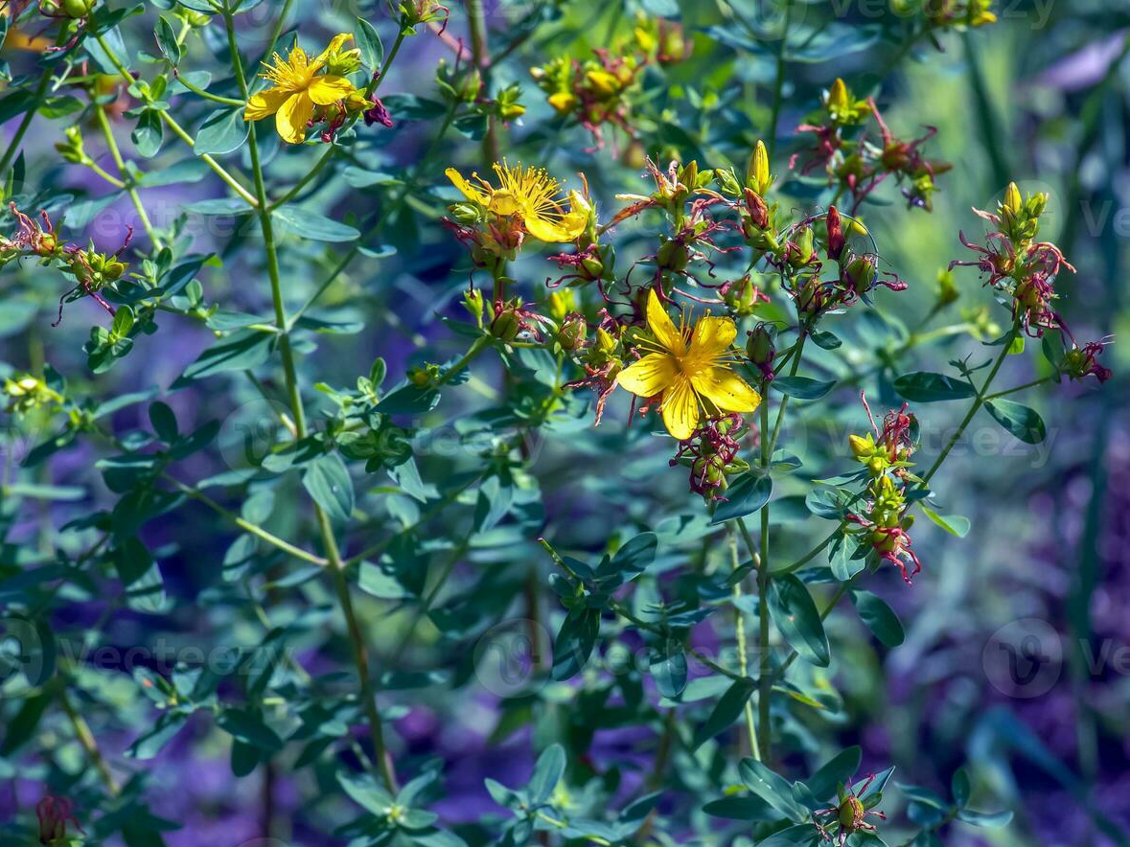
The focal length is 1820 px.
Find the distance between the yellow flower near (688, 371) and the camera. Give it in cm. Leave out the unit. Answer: 28.1
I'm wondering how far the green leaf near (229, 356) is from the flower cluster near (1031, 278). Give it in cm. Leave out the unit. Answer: 13.3
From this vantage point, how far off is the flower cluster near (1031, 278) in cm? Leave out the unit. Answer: 28.1
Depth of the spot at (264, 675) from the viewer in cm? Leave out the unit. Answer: 33.9
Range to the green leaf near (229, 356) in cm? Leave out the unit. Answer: 31.5
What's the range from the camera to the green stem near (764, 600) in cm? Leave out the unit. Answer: 29.6
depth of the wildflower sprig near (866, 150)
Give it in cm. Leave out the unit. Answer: 33.1
